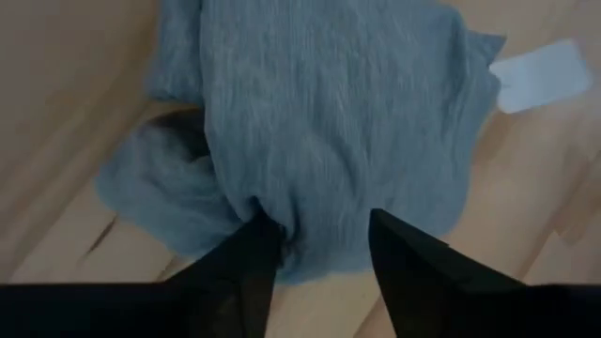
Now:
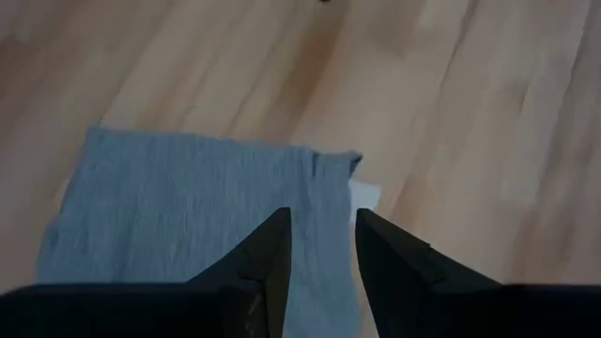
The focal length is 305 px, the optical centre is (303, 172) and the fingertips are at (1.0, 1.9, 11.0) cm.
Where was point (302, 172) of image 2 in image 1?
[455, 41]
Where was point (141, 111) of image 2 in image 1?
out of view
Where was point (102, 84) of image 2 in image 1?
out of view
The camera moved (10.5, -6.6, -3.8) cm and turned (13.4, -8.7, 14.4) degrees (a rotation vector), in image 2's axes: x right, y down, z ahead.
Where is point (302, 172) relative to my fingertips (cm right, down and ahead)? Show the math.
Match in image 1: (455, 41)
Lens distortion: small
Corrected for the turn = (455, 41) rotated by (-13.4, 8.7, -14.4) degrees = (471, 73)
Shift in x = 471 - 302 = 169 px
Pixels from centre = 471 - 303 = 168 px
Depth = (focal length * move right - pixels from centre * move ahead) / shift = (305 * 10.5 - 168 * (-3.8)) / 169 = (3202.5 - (-638.4)) / 169 = 3840.9 / 169 = 22.7 cm
Right of the camera = (x - centre x) * depth / focal length = (302 - 303) * 22.7 / 305 = -0.1 cm
Down from the camera = (y - centre y) * depth / focal length = (172 - 172) * 22.7 / 305 = 0.0 cm
From the fingertips = (right, down, depth) - fingertips = (-0.1, 0.0, 22.7) - (1.0, 1.9, 11.0) = (-1.1, -1.9, 11.7) cm
Between the fingers? no
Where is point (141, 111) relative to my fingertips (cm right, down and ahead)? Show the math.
Match in image 1: out of view, so can't triangulate
Estimated depth: about 24.5 cm
Right of the camera = (x - centre x) * depth / focal length = (141 - 303) * 24.5 / 305 = -13.0 cm
Down from the camera = (y - centre y) * depth / focal length = (111 - 172) * 24.5 / 305 = -4.9 cm
From the fingertips = (right, down, depth) - fingertips = (-13.0, -4.9, 24.5) - (1.0, 1.9, 11.0) = (-14.0, -6.8, 13.5) cm
Between the fingers? no
